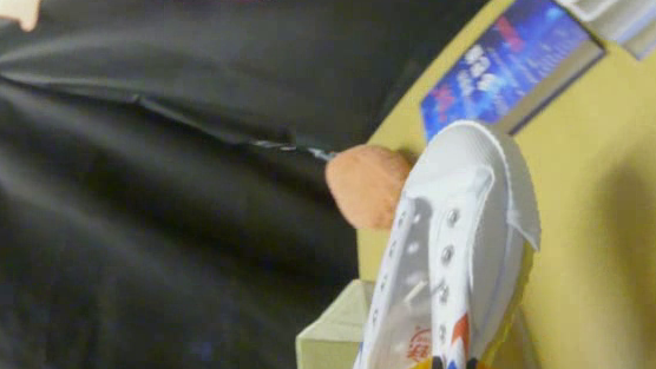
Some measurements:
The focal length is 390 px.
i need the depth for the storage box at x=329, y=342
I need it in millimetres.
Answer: 402
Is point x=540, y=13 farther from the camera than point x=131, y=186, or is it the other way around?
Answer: point x=131, y=186
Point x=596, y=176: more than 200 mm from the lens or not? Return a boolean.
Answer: True
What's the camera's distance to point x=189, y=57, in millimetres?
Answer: 758
